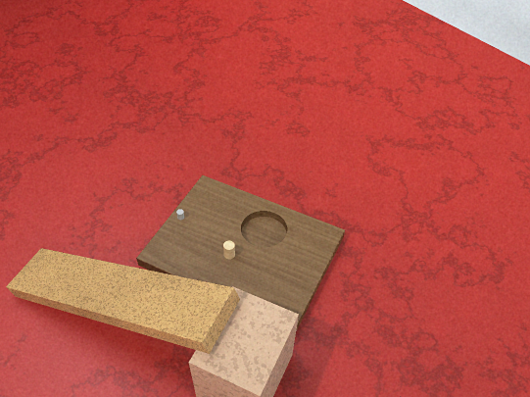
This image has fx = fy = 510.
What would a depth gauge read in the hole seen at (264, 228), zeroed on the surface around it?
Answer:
Around 0.9 centimetres.
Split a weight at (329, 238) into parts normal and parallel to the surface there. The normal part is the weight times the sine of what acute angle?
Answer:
Around 90°.
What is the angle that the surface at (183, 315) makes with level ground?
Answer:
Around 20°.
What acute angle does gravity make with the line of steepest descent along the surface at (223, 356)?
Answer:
Around 90°.
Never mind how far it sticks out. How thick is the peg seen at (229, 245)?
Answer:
Around 1.0 centimetres.
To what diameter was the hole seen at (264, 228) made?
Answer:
Around 4.5 centimetres.
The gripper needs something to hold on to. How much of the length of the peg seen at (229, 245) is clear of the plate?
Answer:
Around 1.5 centimetres.
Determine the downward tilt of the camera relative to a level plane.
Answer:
Around 48°.
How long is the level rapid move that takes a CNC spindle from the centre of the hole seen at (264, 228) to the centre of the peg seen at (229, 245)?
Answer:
Around 4.5 centimetres.
